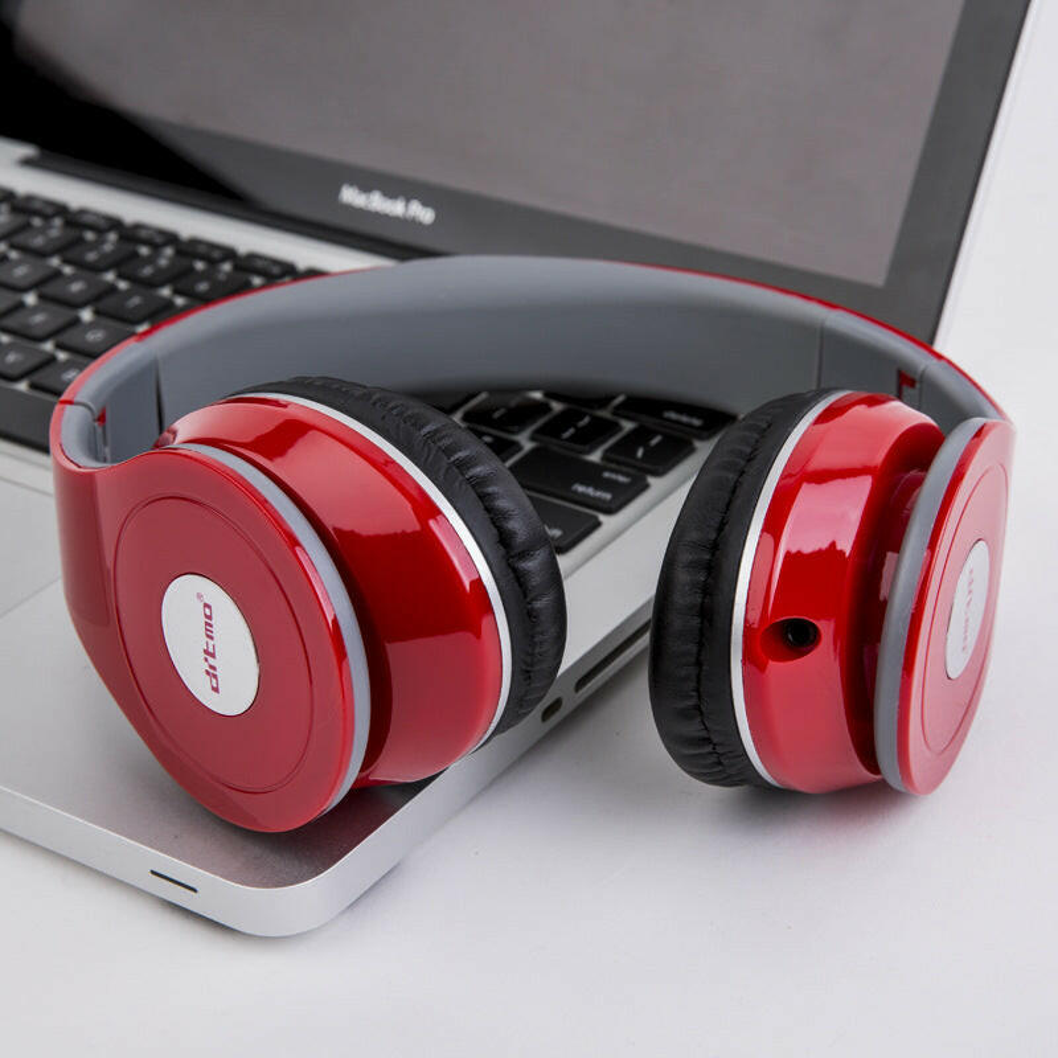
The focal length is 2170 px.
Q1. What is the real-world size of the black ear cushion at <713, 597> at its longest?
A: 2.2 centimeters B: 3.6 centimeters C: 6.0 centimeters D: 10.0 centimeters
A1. C

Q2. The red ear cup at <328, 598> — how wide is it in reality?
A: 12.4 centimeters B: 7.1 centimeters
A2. B

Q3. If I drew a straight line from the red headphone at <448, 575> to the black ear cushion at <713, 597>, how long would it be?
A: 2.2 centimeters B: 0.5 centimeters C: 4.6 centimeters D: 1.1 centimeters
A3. C

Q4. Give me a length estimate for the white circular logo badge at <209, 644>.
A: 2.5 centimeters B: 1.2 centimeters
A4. A

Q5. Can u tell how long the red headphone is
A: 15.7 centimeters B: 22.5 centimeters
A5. A

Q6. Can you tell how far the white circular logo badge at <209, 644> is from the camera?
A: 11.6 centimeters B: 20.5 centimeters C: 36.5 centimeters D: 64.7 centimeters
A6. C

